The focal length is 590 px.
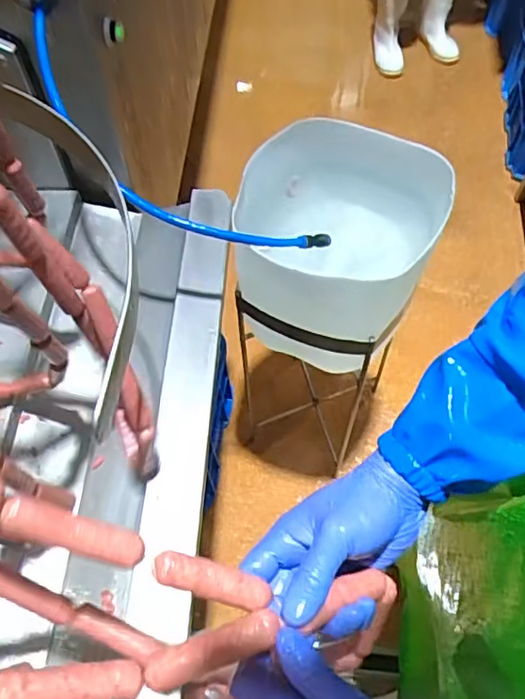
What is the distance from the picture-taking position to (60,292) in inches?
22.87

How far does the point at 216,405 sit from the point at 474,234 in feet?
3.039

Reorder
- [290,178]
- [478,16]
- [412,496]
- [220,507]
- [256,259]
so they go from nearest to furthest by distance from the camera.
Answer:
[412,496] < [256,259] < [290,178] < [220,507] < [478,16]

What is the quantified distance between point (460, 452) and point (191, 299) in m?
0.573

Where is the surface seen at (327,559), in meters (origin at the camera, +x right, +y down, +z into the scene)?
(0.041, 0.132, 0.372)

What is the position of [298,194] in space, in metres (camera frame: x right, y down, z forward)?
(0.055, -0.234, 0.877)

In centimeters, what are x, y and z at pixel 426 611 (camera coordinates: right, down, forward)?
(28.5, 45.4, 103.2)

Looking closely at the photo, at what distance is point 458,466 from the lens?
0.387m

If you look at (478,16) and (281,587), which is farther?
(478,16)

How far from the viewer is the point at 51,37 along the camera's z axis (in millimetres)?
772

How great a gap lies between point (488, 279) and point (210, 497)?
2.971ft

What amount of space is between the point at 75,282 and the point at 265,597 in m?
0.358

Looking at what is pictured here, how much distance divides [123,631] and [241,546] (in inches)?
33.33

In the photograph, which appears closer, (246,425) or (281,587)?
(281,587)

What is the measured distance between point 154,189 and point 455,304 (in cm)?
89.5

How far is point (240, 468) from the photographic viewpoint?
54.34 inches

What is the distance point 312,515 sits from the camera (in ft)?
1.321

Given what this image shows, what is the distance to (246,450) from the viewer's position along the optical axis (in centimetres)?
139.6

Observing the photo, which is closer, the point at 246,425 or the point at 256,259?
the point at 256,259

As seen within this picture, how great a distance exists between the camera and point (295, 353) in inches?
36.51

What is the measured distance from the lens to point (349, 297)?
2.553 ft

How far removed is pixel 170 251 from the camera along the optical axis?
888 mm

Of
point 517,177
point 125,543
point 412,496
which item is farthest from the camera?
point 517,177
